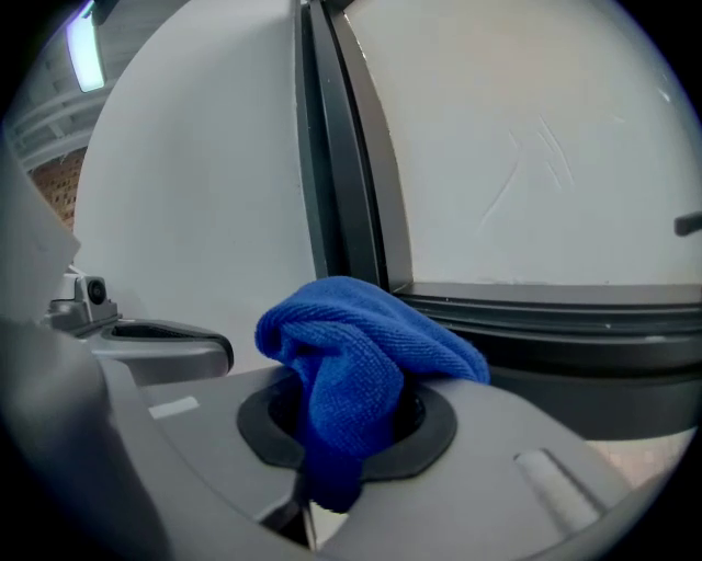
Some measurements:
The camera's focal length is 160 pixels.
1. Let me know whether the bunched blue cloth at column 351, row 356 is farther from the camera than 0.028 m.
Yes.
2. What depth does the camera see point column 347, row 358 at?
0.064 m.
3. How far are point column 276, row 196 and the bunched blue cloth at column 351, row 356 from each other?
0.203 m.
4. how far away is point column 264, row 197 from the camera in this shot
0.176 m.
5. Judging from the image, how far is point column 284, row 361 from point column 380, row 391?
0.049 m.
